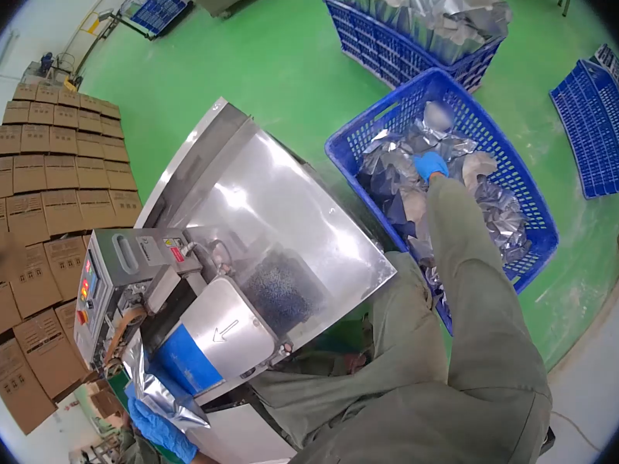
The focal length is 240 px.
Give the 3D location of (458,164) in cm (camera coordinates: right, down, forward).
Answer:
(42.2, -19.3, 56.1)

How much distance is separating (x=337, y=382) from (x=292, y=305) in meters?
0.20

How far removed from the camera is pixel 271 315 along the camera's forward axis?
0.49 m

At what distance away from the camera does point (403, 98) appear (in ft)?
1.77

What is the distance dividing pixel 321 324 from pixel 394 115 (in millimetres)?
590

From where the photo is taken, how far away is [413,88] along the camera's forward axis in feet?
1.67

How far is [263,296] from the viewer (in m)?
0.49

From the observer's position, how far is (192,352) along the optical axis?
1.279 feet

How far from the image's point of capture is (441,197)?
414mm

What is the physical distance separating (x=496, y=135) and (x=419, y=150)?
0.30 meters

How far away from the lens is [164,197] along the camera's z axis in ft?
1.86

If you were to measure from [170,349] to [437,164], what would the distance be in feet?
2.49

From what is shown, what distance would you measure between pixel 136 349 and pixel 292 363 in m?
0.45

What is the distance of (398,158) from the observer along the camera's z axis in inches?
24.95

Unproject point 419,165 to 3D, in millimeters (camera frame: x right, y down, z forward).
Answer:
(282, -171, 547)

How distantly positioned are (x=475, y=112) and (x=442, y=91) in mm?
124

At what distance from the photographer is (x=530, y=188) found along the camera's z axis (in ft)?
1.40

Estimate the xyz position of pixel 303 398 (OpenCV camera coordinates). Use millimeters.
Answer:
(-14, 397, 468)
